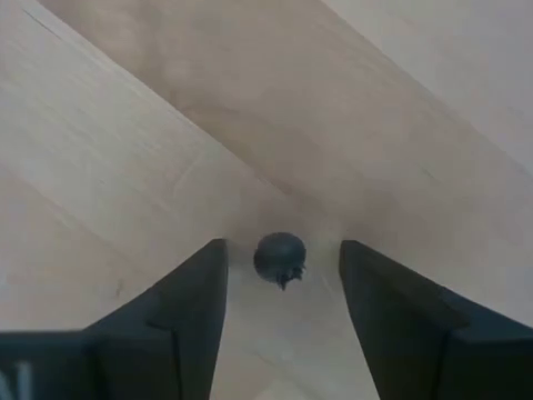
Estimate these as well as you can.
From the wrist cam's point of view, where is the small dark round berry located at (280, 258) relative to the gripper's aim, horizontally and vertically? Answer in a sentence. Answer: I'd say 0.4 cm to the left and 0.6 cm up.
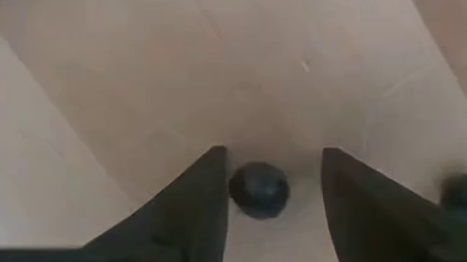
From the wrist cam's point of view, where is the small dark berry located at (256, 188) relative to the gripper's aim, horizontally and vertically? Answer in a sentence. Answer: I'd say 0.7 cm to the left and 0.3 cm down.
